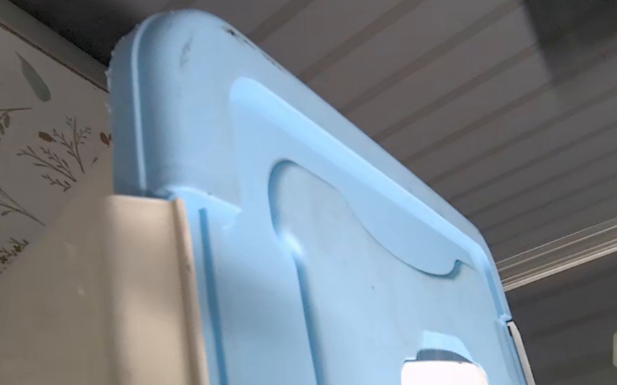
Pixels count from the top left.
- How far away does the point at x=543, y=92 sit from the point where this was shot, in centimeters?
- 50 cm or so.
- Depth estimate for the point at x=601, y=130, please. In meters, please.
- Roughly 0.56 m from the viewpoint.
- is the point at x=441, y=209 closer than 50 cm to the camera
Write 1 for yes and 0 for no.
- 1
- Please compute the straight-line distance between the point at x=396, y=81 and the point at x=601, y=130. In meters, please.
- Just about 0.27 m.
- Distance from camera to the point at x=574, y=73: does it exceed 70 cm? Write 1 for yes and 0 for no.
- 0
